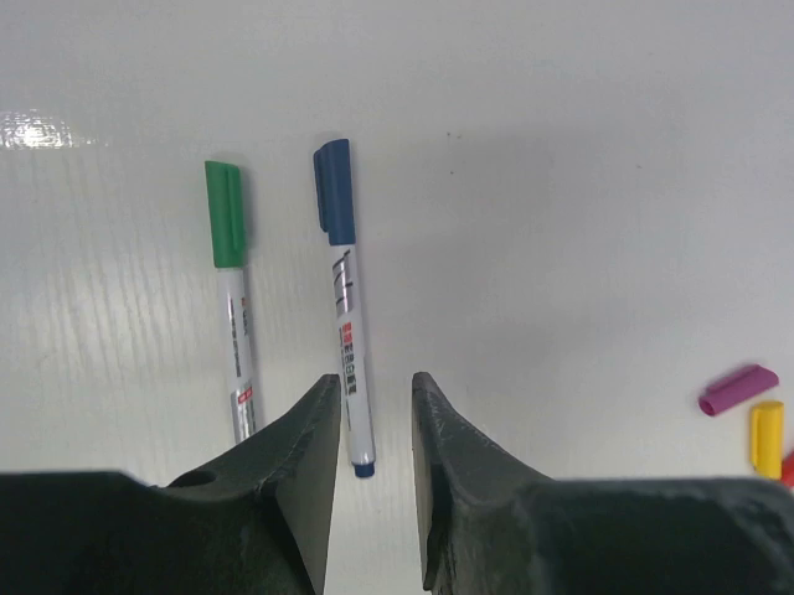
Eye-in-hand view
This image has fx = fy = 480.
Would moving the white pen at (331, 160) a bit to the right, as the camera sees it, bring it sideways closer to the magenta cap at (751, 378)?
yes

Which way, right or left in the camera view, would the white pen at (331, 160) need to slide to close the horizontal gap with the magenta cap at (751, 378)?
right

